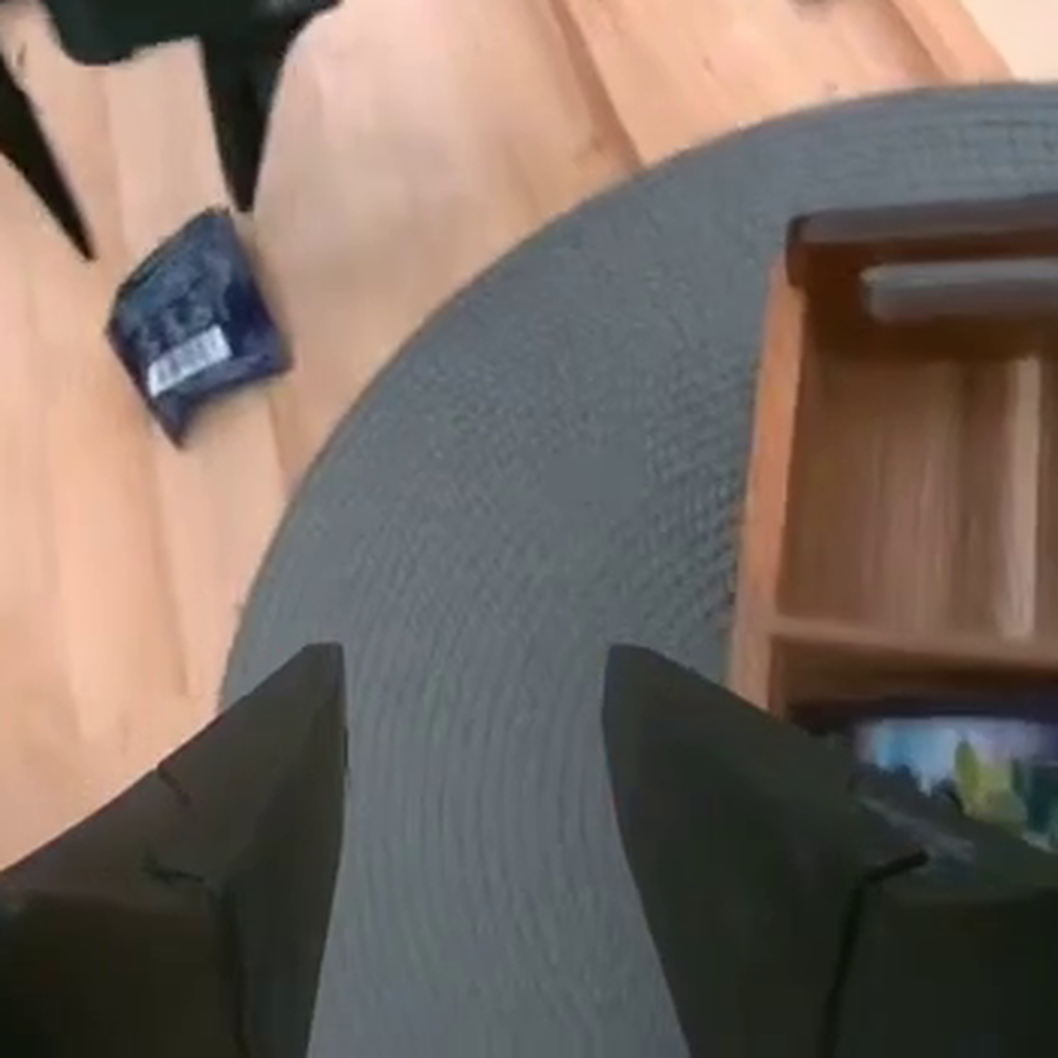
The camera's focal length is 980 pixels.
- How far should the jaws open to grab the dark sachet at (194, 331) (centimeters)?
- 5.5 cm
